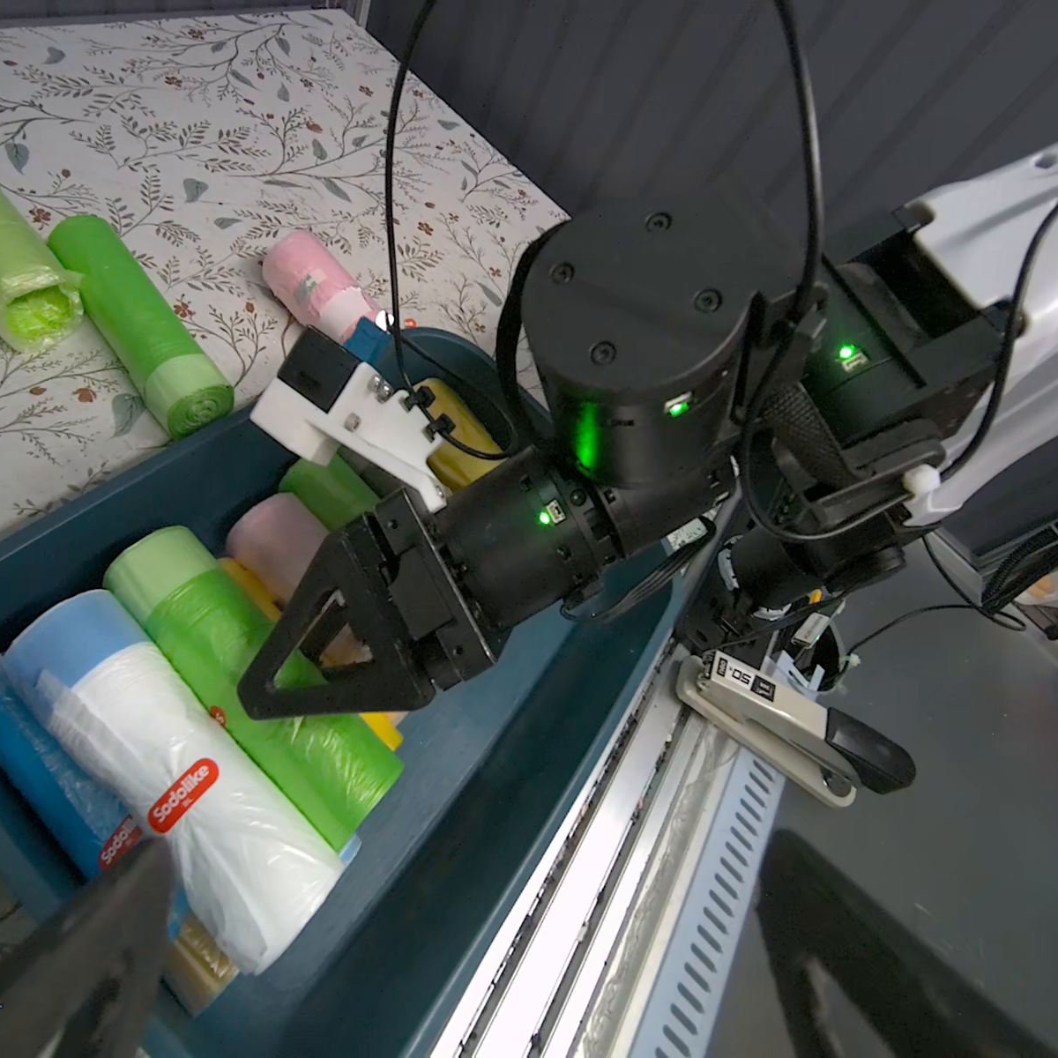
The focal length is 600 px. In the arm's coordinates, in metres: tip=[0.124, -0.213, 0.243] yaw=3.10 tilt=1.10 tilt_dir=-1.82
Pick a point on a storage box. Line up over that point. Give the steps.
Storage box: pixel (441, 824)
Going straight down, the gripper lands at: (311, 910)
Error right in the picture ≈ 0.078 m
Error up in the picture ≈ 0.042 m
Picture right, in the arm's axes = (cos(yaw), sin(yaw)) = (cos(3.10), sin(3.10)) = (-0.999, 0.042)
Picture up, in the arm's axes = (-sin(yaw), cos(yaw)) = (-0.042, -0.999)
Move = error right × picture right + error up × picture up = 0.078 × (-0.999, 0.042) + 0.042 × (-0.042, -0.999) = (-0.080, -0.039) m
New position = tip + move = (0.124, -0.213) + (-0.080, -0.039) = (0.044, -0.252) m
Length of the move = √((-0.080)² + (-0.039)²) = 0.089 m
Lined up before the move (within 0.02 m)? 0.089 ≥ 0.02, so no
